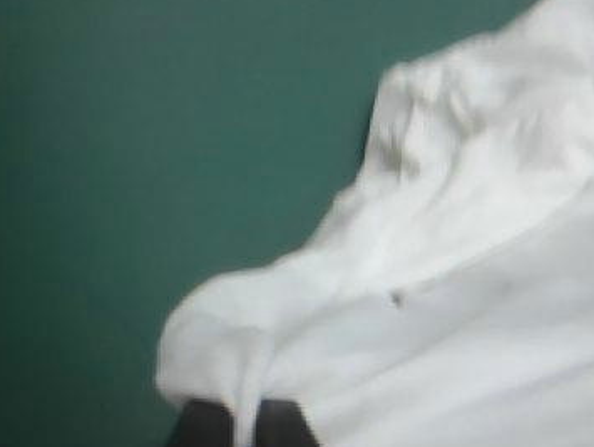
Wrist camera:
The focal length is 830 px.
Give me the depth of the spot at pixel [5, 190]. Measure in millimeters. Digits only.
416
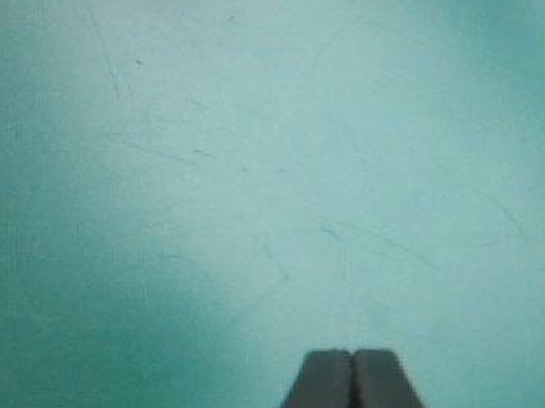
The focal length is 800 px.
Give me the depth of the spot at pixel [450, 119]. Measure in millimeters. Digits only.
335
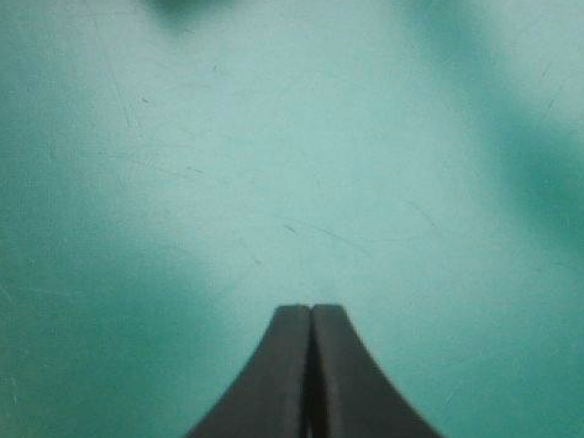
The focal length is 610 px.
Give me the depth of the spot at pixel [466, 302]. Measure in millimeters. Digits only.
340
